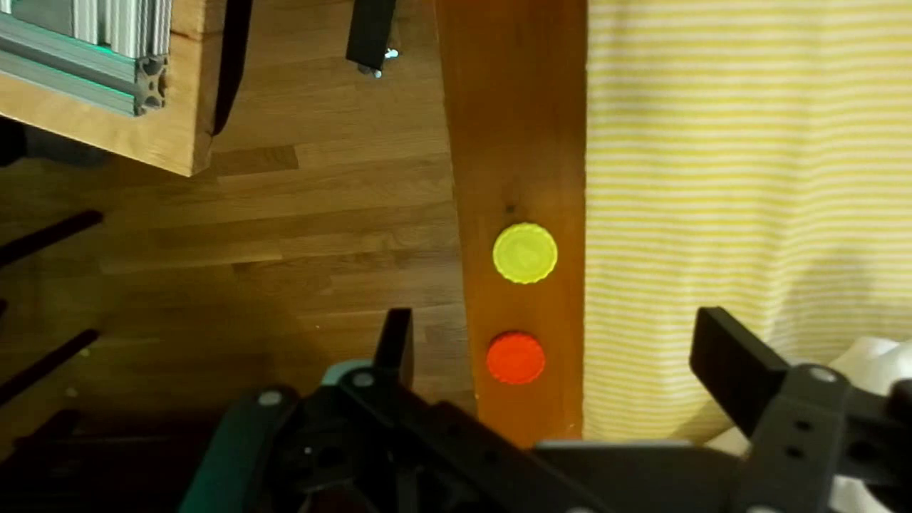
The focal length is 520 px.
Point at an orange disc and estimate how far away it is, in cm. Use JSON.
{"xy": [516, 358], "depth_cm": 29.2}
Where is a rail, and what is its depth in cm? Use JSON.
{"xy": [516, 128], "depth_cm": 24.0}
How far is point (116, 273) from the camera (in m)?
1.392
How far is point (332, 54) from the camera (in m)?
1.074
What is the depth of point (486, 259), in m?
0.272
